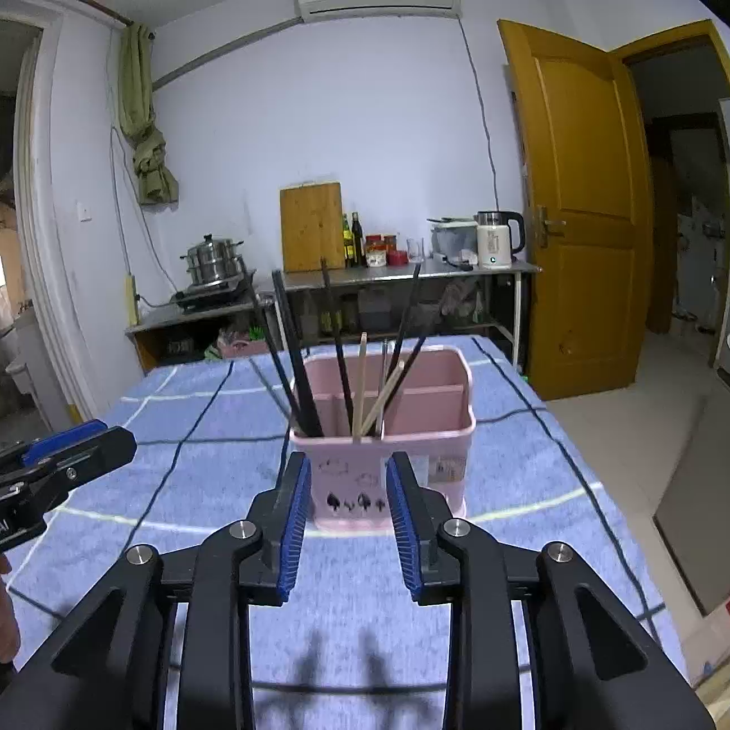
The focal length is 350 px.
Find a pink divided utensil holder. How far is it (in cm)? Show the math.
Pixel: (430, 421)
Opposite edges: (294, 448), (472, 433)
Size in pixels = √((472 − 294)² + (448 − 433)²) = 179 px
Actual size ≈ 13.6 cm
Distance from the camera = focal length × actual size / size in pixels = 350 × 13.6 / 179 = 26.6 cm
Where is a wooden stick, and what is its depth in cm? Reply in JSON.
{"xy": [377, 409], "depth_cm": 24.3}
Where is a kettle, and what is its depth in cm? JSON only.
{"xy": [496, 249], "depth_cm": 119.8}
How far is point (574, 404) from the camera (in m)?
1.510
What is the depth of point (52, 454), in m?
0.108
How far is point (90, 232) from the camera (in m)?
1.074
